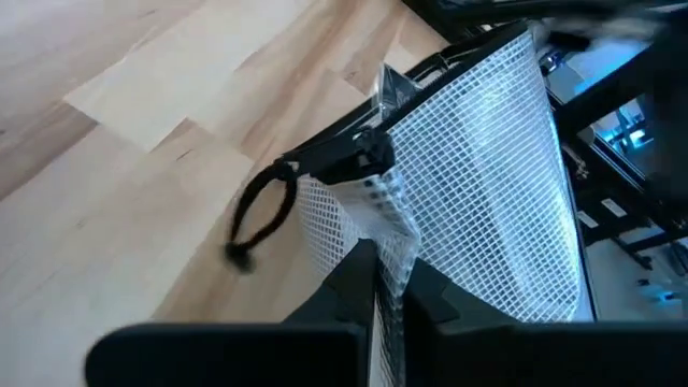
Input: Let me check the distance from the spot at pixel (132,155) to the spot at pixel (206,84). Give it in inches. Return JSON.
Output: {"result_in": 2.6}
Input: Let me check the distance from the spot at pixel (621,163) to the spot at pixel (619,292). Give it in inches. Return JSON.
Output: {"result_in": 101.9}
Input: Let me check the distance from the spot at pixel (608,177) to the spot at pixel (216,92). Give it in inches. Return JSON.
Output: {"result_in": 22.5}
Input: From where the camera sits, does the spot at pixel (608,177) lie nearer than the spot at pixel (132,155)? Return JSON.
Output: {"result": false}
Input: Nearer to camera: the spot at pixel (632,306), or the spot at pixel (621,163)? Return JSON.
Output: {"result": "spot at pixel (621,163)"}
